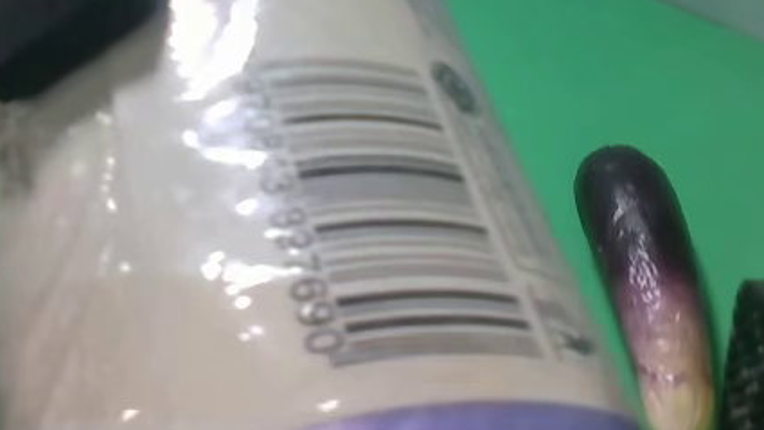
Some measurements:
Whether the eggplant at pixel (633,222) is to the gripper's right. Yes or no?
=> Yes.
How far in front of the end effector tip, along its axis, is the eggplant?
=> Approximately 12.1 inches.
